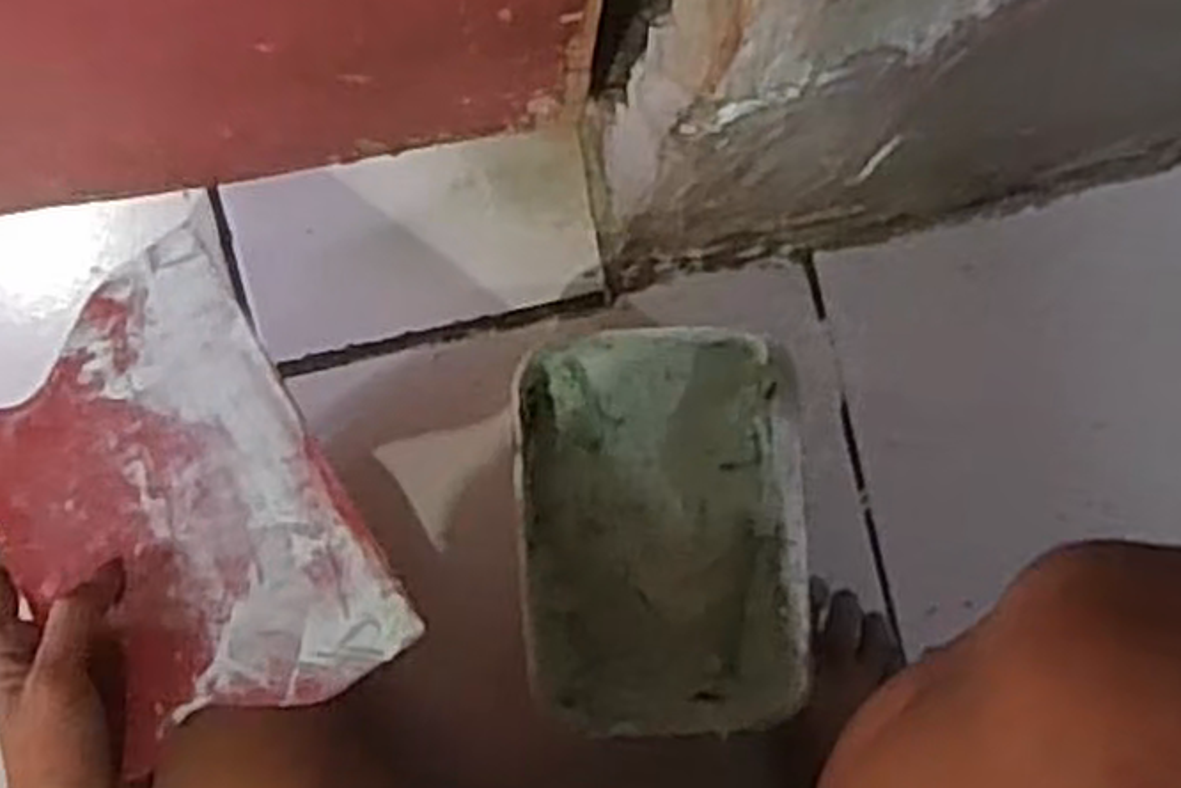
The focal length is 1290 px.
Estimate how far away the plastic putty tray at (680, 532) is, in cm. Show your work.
Edges: (662, 327), (662, 737)
Physical size ≈ 21.2 cm
Apparent size = 737 - 327 = 410 px
Depth = focal length * physical size / apparent size = 1290 * 21.2 / 410 = 66.7 cm
